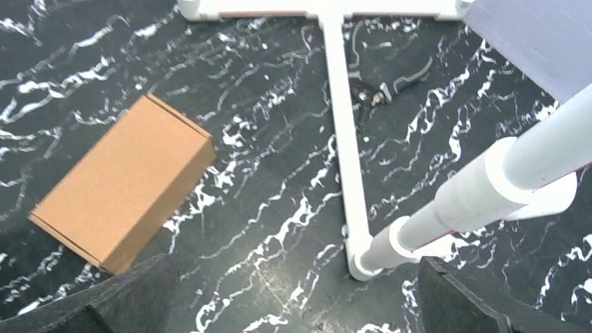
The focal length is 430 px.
depth to the box (cm) = 44.5
the box width estimate (cm) = 10.7
the box length (cm) = 18.2
